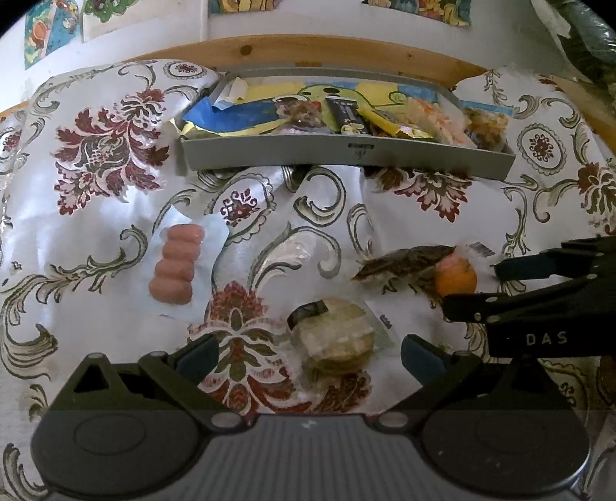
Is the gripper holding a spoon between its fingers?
No, it isn't.
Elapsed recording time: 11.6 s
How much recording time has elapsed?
11.6 s
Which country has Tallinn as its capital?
Estonia
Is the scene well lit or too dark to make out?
The scene is well lit, and the main items are easy to make out.
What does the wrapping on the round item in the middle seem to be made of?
It seems to be made of clear plastic.
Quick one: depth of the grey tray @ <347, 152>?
The depth is 24.7 cm.
